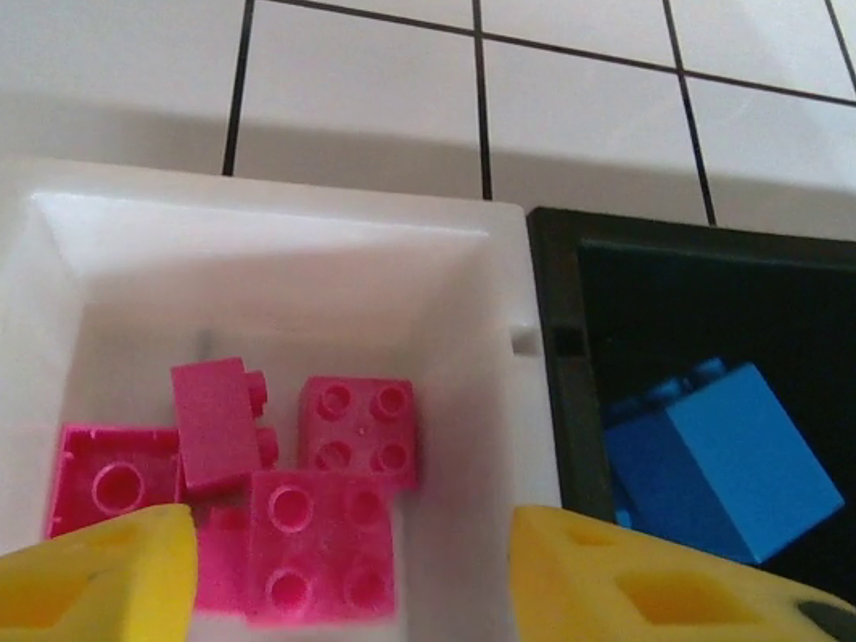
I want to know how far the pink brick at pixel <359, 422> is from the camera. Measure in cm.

approx. 18.2 cm

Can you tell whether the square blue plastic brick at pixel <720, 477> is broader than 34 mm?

yes

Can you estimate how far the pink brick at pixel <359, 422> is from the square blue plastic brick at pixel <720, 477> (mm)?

approx. 91 mm

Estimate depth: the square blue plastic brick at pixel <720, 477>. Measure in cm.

approx. 14.8 cm

